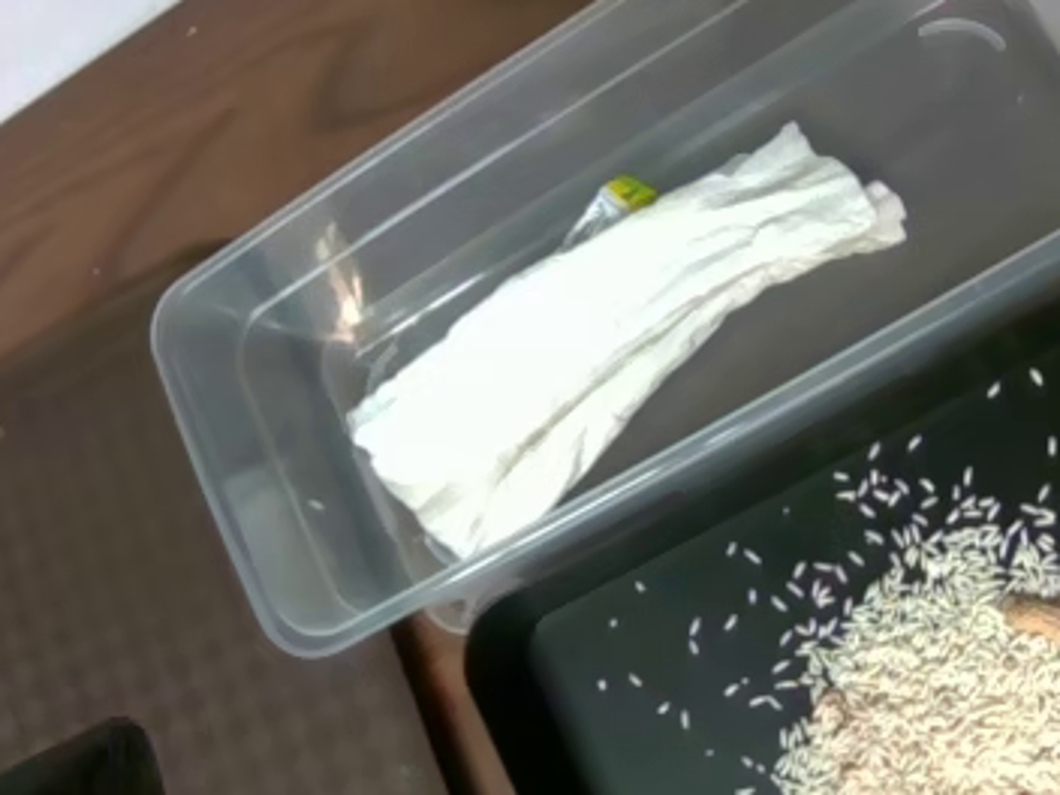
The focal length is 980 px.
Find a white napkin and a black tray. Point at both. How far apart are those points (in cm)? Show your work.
White napkin: pixel (489, 426), depth ≈ 35.0 cm
Black tray: pixel (627, 778), depth ≈ 36.5 cm
Difference in the image plane ≈ 14.0 cm
Depth difference = 36.5 − 35.0 = 1.5 cm
Straight-line distance = √(difference in the image plane² + depth difference²) = √(14.0² + 1.5²) = 14.1 cm
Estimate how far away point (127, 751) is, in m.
0.093
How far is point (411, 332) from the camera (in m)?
0.376
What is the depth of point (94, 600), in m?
0.431
